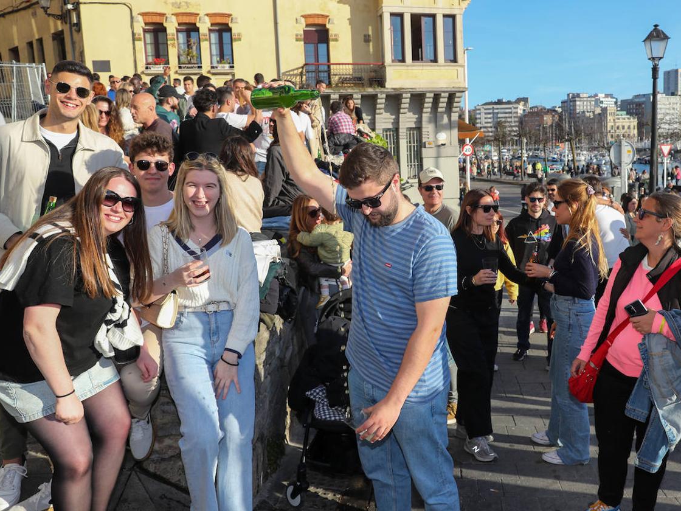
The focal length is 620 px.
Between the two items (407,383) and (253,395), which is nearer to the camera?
(407,383)

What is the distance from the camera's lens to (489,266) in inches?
177

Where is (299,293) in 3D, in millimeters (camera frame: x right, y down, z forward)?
(-375, 348, 5640)

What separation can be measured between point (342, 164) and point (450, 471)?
62.0 inches

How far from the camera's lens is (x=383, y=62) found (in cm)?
2931

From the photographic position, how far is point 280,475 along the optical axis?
175 inches

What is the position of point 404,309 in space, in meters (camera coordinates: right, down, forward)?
(0.30, 0.25, 2.85)

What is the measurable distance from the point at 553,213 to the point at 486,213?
135 inches

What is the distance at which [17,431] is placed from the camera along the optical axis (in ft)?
11.6

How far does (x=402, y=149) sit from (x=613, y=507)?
28.3 meters

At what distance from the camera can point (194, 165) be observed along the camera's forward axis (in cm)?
339

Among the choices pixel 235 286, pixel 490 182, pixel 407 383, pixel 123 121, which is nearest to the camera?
pixel 407 383

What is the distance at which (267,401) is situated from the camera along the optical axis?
4.30 metres

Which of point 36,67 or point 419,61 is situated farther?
point 419,61

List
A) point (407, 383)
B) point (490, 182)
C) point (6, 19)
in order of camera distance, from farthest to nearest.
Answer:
point (490, 182), point (6, 19), point (407, 383)

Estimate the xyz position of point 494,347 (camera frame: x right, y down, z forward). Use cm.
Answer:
(122, 73, 488)

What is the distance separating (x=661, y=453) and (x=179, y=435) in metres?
2.80

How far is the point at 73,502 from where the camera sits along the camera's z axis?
287cm

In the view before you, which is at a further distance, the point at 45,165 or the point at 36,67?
the point at 36,67

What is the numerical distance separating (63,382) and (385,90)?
2796cm

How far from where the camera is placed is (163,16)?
1060 inches

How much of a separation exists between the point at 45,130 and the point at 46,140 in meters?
0.08

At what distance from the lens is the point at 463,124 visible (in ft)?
106
